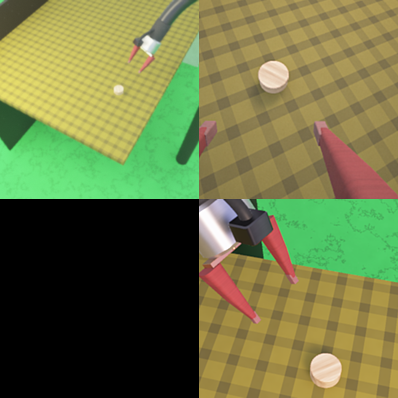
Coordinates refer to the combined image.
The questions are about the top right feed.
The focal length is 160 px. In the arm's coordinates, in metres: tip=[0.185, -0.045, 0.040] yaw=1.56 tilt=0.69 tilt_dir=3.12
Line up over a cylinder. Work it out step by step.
Cylinder: pixel (273, 76)
Going straight down, the gripper lands at: (271, 136)
Offset right in the image ≈ 0.000 m
Offset up in the image ≈ 0.079 m
Image right, in the arm's axes = (cos(yaw), sin(yaw)) = (cos(1.56), sin(1.56)) = (0.011, 1.000)
Image up, in the arm's axes = (-sin(yaw), cos(yaw)) = (-1.000, 0.011)
Move = offset right * image right + offset up * image up = 0.000 * (0.011, 1.000) + 0.079 * (-1.000, 0.011) = (-0.079, 0.001) m
Goal = tip + move = (0.185, -0.045) + (-0.079, 0.001) = (0.106, -0.044) m
Length of the move = sqrt((-0.079)^2 + 0.001^2) = 0.079 m
Already lined up (within 0.02 m)? 0.079 >= 0.02, so no
